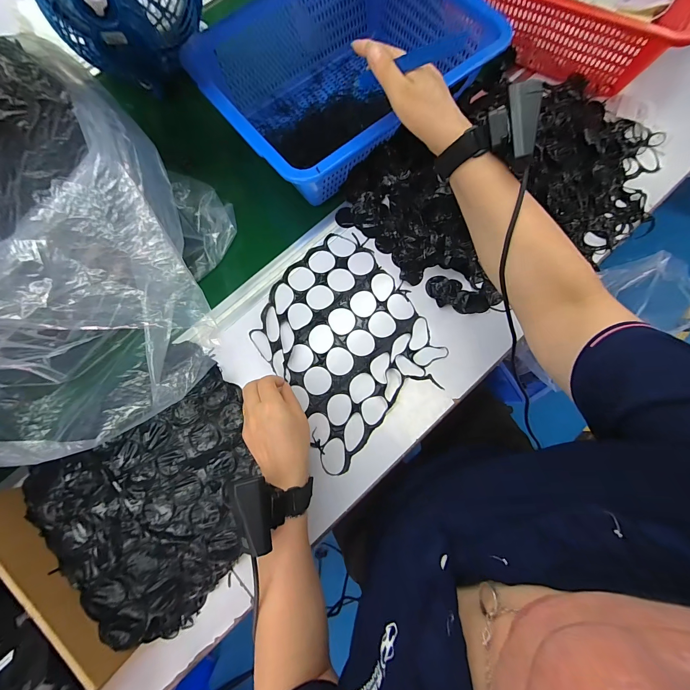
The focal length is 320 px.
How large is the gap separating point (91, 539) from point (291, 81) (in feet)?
2.46

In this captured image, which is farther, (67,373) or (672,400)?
(67,373)

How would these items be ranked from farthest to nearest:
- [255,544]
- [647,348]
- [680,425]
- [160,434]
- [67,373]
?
[160,434] → [67,373] → [255,544] → [647,348] → [680,425]

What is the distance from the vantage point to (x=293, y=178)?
41.1 cm

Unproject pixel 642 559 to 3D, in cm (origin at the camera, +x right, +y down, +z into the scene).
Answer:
(15.4, 11.1, 16.7)

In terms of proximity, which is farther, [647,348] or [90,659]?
[90,659]

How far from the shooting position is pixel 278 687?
29.2cm

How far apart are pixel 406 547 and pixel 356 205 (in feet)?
1.50

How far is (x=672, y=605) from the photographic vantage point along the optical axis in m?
0.16

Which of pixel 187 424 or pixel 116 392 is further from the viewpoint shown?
pixel 187 424

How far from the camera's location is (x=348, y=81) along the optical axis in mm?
569

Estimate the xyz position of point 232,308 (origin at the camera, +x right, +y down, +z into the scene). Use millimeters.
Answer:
(-167, -55, 478)

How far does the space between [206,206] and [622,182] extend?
0.65 meters

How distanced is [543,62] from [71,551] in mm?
982

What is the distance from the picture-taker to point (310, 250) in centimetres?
49.4

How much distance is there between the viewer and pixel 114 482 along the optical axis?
0.41m

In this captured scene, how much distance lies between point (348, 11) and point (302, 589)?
84.1 cm

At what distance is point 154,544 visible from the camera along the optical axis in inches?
15.52

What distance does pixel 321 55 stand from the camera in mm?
562

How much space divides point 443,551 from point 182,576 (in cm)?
32.4

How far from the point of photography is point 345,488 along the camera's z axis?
1.379 ft

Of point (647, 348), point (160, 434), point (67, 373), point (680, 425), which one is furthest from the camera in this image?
point (160, 434)

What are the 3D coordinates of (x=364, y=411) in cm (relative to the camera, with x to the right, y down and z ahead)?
(2.6, 9.2, 44.3)
